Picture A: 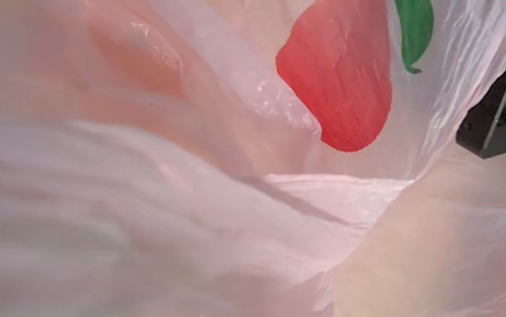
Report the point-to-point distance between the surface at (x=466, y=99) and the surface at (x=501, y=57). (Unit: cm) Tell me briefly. Close to 1.7 cm.
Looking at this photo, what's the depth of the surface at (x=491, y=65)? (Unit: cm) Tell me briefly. 12.0 cm or so.
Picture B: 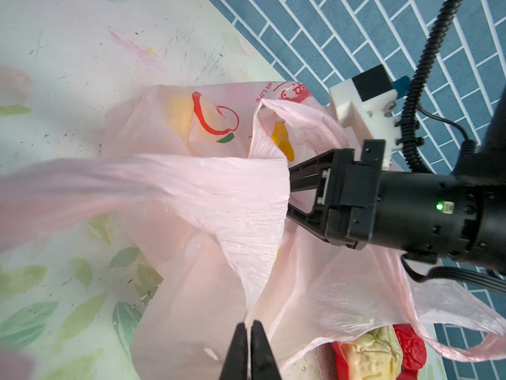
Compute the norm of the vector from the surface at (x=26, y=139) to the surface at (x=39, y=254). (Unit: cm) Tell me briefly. roughly 9.8 cm
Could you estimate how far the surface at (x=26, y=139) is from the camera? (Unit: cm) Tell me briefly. Maybe 18.7 cm.
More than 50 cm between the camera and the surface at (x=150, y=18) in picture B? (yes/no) no
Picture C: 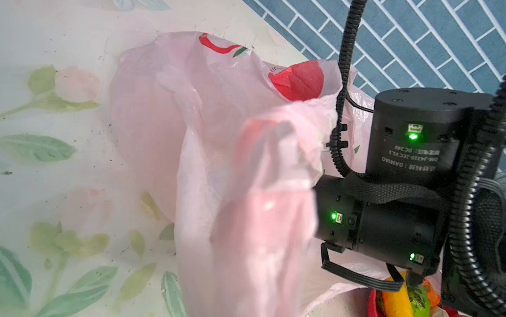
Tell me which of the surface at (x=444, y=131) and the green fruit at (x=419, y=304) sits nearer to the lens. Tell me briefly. The surface at (x=444, y=131) is nearer the lens.
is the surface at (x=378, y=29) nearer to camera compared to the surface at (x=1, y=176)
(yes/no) no
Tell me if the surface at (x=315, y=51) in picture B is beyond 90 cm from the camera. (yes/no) no
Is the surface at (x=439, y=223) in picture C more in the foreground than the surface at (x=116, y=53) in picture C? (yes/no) yes
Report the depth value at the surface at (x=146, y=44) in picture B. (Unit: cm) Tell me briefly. Maybe 31.9 cm.
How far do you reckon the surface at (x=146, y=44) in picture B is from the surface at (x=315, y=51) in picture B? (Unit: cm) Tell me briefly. It comes to 40.0 cm.
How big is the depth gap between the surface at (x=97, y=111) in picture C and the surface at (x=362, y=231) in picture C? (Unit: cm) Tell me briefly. The surface at (x=97, y=111) in picture C is 12.4 cm farther back.
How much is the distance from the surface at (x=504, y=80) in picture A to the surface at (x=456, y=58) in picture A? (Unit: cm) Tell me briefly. It's about 2.0 cm.
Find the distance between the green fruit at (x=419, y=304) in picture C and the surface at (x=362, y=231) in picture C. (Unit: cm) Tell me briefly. ~29.4 cm
